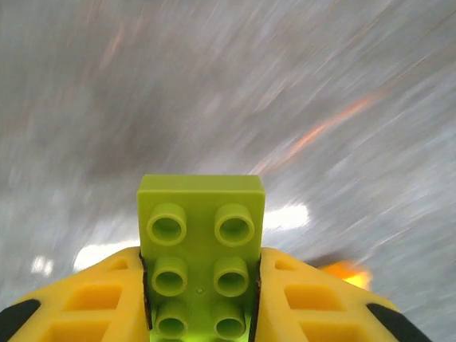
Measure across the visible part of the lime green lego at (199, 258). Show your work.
True size ≈ 3.0 cm
Edge pixels: (143, 258), (259, 258)
Size in the image = 259 - 143 = 116 px
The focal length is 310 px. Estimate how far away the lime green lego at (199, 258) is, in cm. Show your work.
Distance = focal length * true size / size in the image = 310 * 3.0 / 116 = 8.0 cm
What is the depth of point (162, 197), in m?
0.078
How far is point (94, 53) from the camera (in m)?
0.139
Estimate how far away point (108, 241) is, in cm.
15.3
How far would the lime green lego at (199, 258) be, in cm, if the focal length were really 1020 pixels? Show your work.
Distance = focal length * true size / size in the image = 1020 * 3.0 / 116 = 26.4 cm
